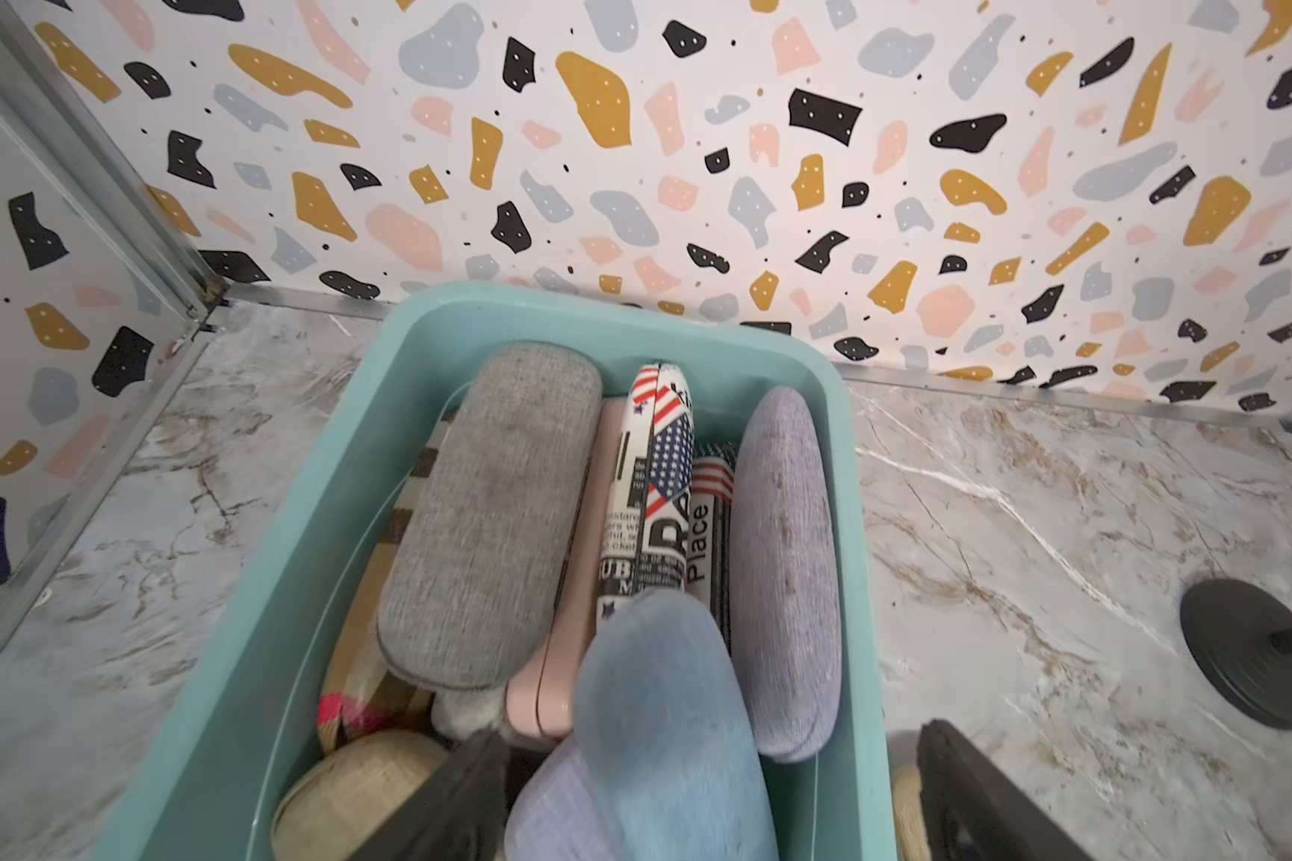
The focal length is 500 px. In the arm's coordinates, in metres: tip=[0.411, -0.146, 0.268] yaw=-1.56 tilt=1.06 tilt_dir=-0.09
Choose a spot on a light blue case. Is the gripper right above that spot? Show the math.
Light blue case: pixel (669, 744)
Spot straight below the gripper: (669, 779)
Offset right in the picture ~ -0.001 m
Offset up in the picture ~ 0.009 m
Picture right, in the arm's axes = (cos(yaw), sin(yaw)) = (cos(-1.56), sin(-1.56)) = (0.011, -1.000)
Picture up, in the arm's axes = (-sin(yaw), cos(yaw)) = (1.000, 0.011)
Move = offset right * picture right + offset up * picture up = -0.001 * (0.011, -1.000) + 0.009 * (1.000, 0.011) = (0.009, 0.001) m
Target = tip + move = (0.411, -0.146) + (0.009, 0.001) = (0.420, -0.145) m
Distance to move = sqrt(0.009**2 + 0.001**2) = 0.009 m
Lined up (within 0.02 m)? 0.009 < 0.02, so yes
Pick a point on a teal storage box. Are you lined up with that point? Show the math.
Teal storage box: pixel (233, 697)
Spot straight below the gripper: (669, 779)
Offset right in the picture ~ -0.140 m
Offset up in the picture ~ 0.023 m
Picture right, in the arm's axes = (cos(yaw), sin(yaw)) = (cos(-1.56), sin(-1.56)) = (0.011, -1.000)
Picture up, in the arm's axes = (-sin(yaw), cos(yaw)) = (1.000, 0.011)
Move = offset right * picture right + offset up * picture up = -0.140 * (0.011, -1.000) + 0.023 * (1.000, 0.011) = (0.021, 0.140) m
Target = tip + move = (0.411, -0.146) + (0.021, 0.140) = (0.432, -0.006) m
Distance to move = sqrt(0.021**2 + 0.140**2) = 0.142 m
Lined up (within 0.02 m)? 0.142 >= 0.02, so no
